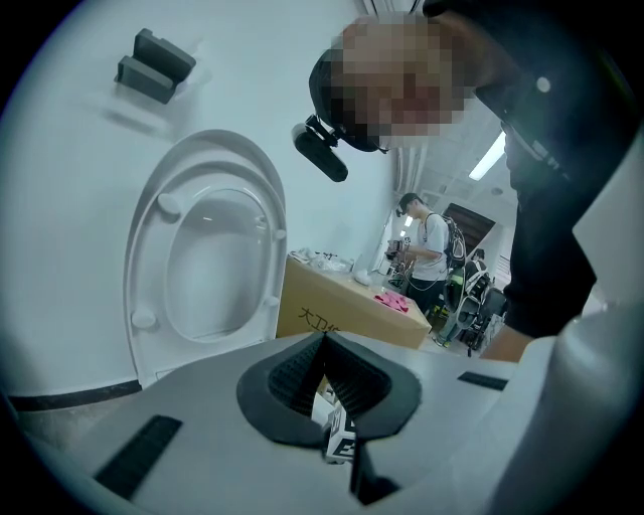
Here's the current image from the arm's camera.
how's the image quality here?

it's a wide fisheye view with dark corners, a bit soft in places, and a face has been pixelated.

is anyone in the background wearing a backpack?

yes, one person is

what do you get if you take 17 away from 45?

28

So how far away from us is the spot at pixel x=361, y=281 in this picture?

Roughly 1203mm

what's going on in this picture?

a person in dark clothes with a head-mounted device leans in near a toilet with its seat up, while someone with a backpack stands by a cardboard box in the background.

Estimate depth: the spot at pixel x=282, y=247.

Roughly 421mm

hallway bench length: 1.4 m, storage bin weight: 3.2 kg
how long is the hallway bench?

1.4 m

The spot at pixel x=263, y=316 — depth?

Roughly 413mm

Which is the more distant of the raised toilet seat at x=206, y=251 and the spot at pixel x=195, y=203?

The raised toilet seat at x=206, y=251

